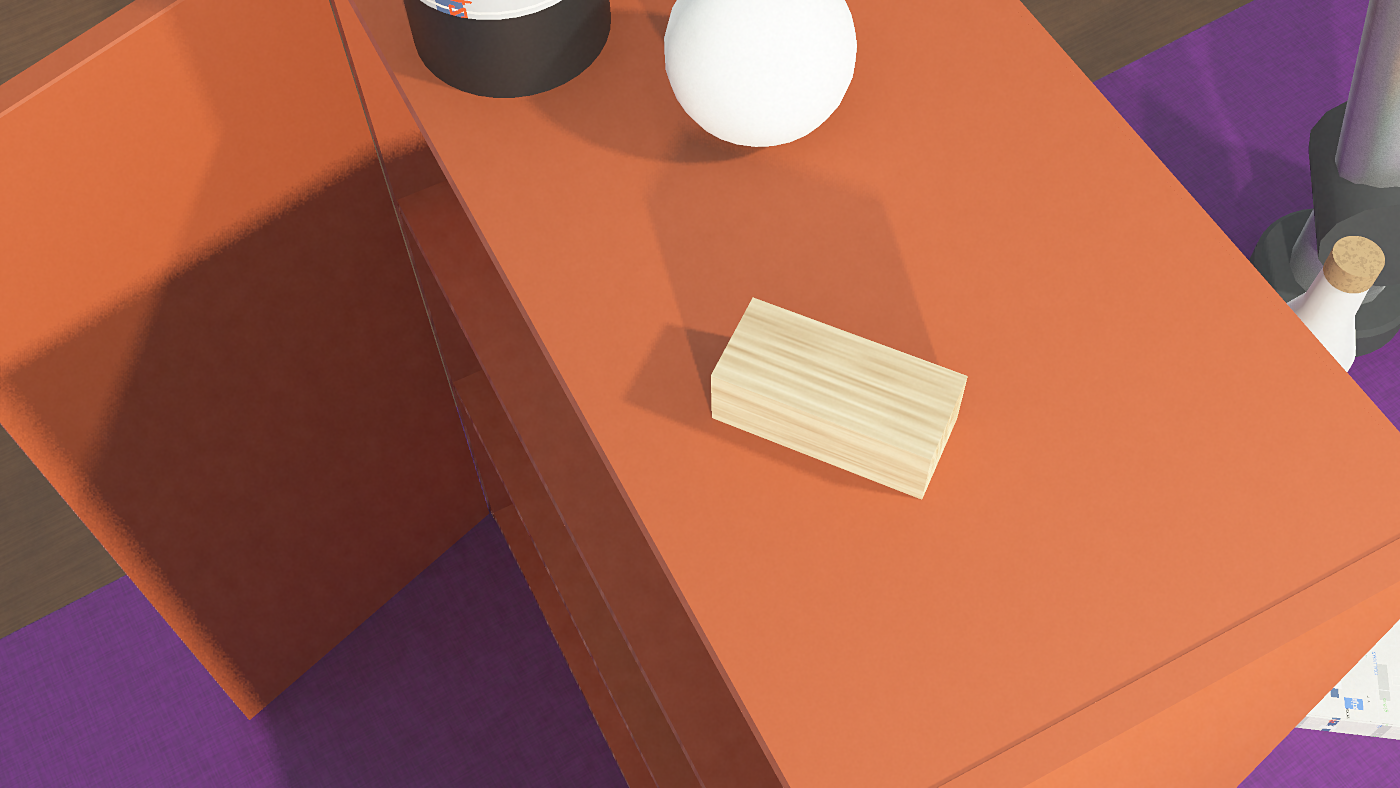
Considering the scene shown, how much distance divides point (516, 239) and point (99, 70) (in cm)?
19.0

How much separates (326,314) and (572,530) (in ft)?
0.689

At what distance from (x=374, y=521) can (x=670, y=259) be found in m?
0.493

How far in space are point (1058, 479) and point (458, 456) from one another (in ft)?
1.896

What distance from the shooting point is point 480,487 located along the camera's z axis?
1034 millimetres

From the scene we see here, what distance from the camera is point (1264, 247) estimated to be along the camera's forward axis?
113.5 centimetres

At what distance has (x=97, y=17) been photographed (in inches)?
89.94

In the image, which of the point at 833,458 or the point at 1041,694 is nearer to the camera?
the point at 1041,694

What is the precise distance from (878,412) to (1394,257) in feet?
2.347

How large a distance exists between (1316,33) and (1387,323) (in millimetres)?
324

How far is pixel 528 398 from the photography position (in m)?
0.697

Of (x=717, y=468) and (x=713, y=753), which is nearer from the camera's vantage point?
(x=717, y=468)

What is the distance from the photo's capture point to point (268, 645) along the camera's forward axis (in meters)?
0.951

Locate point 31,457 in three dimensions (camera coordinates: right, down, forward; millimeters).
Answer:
(-304, 29, 685)

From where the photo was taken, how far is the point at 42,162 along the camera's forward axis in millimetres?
588

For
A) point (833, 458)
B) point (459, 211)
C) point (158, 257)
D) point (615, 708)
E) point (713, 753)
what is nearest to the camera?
point (833, 458)

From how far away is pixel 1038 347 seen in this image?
49.8cm

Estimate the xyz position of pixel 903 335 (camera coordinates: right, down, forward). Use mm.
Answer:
(68, -19, 501)

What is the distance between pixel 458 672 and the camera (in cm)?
101.1

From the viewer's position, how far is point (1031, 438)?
480mm

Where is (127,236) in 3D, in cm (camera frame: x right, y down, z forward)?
(-24.5, -6.7, 64.5)

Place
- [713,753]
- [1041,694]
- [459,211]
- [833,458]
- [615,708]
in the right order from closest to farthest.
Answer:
[1041,694] → [833,458] → [713,753] → [459,211] → [615,708]
